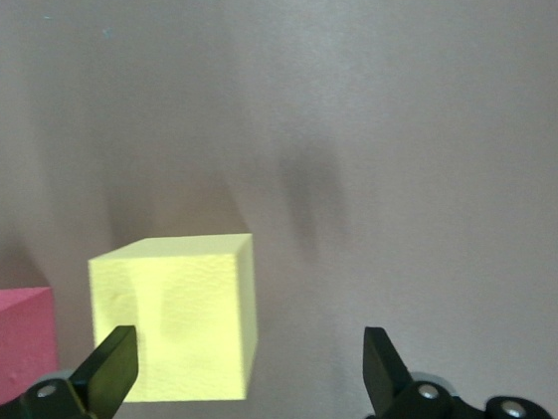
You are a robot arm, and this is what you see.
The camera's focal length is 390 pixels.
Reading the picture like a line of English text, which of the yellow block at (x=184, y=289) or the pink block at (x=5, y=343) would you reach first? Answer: the pink block
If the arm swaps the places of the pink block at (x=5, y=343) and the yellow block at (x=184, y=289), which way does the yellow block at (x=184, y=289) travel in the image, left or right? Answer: left
